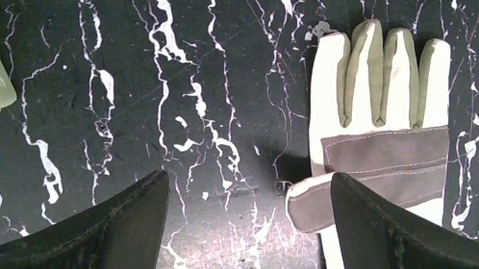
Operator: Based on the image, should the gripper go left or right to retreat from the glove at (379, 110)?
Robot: Left
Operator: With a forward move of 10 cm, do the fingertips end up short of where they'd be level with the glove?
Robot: Yes
